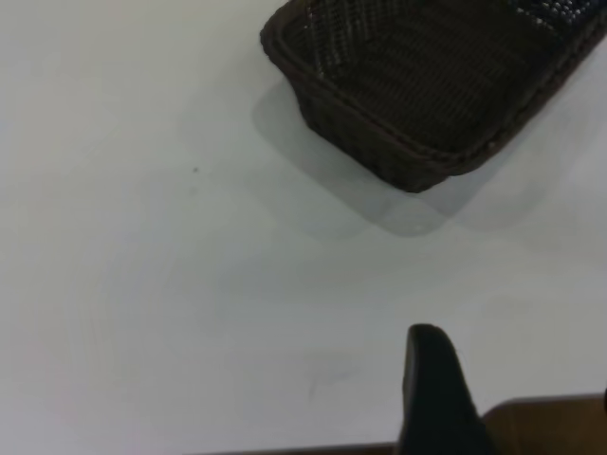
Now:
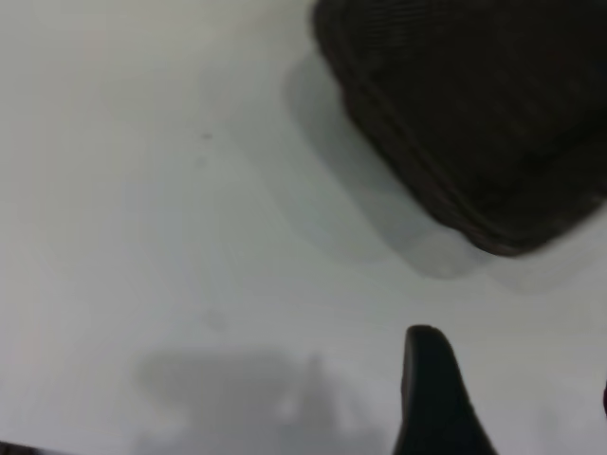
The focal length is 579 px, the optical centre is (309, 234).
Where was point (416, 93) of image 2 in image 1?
[360, 97]
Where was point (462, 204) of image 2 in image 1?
[410, 145]
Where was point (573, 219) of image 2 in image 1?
[500, 133]
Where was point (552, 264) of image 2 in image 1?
[508, 206]
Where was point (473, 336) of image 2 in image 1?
[456, 275]
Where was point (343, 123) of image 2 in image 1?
[305, 132]
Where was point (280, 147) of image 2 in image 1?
[256, 159]
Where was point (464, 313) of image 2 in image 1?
[443, 258]
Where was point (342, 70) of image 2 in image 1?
[292, 72]
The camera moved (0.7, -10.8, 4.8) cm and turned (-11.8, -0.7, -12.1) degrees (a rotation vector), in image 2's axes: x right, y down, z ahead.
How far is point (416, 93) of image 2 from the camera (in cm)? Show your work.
In image 1: (360, 97)
Lens distortion: small
Corrected for the turn = (360, 97) rotated by (11.8, 0.7, 12.1) degrees = (414, -21)
Shift in y = -21 − 93 = -114 px
Pixels from centre = -21 − 234 = -255 px
Depth = (focal length × move down − pixels from centre × move ahead) / shift = (579 × (-10.8) − (-255) × 4.8) / (-114) = (-6253.2 − (-1224)) / (-114) = -5029.2 / (-114) = 44.1 cm
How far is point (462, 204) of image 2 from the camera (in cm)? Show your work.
In image 1: (410, 145)
Lens distortion: small
Corrected for the turn = (410, 145) rotated by (11.8, 0.7, 12.1) degrees = (453, 44)
Shift in y = 44 − 204 = -160 px
Pixels from centre = 44 − 234 = -190 px
Depth = (focal length × move down − pixels from centre × move ahead) / shift = (579 × (-10.8) − (-190) × 4.8) / (-160) = (-6253.2 − (-912)) / (-160) = -5341.2 / (-160) = 33.4 cm
